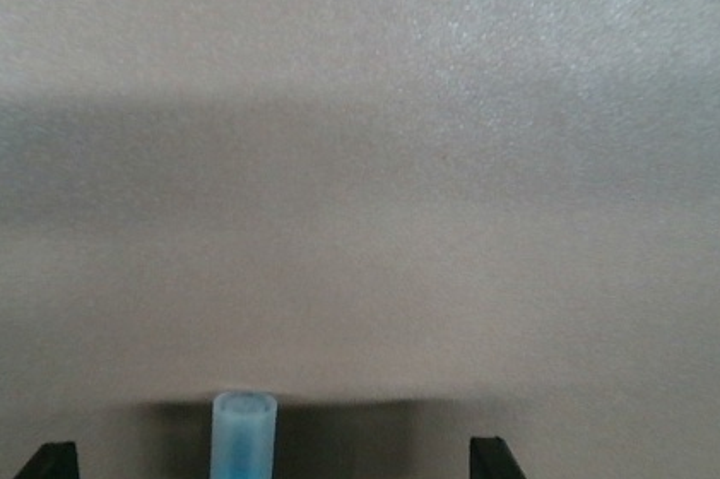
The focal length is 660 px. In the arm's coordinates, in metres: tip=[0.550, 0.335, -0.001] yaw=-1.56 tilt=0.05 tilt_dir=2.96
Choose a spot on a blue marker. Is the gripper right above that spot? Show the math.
Blue marker: at (243, 416)
Where the gripper would land: (275, 450)
Offset right in the image ≈ -0.007 m
Offset up in the image ≈ 0.011 m
Image right, in the arm's axes = (cos(yaw), sin(yaw)) = (cos(-1.56), sin(-1.56)) = (0.011, -1.000)
Image up, in the arm's axes = (-sin(yaw), cos(yaw)) = (1.000, 0.011)
Move = offset right × image right + offset up × image up = -0.007 × (0.011, -1.000) + 0.011 × (1.000, 0.011) = (0.011, 0.007) m
New position = tip + move = (0.550, 0.335) + (0.011, 0.007) = (0.561, 0.342) m
Distance to move = √(0.011² + 0.007²) = 0.013 m
Lined up (within 0.02 m)? 0.013 < 0.02, so yes
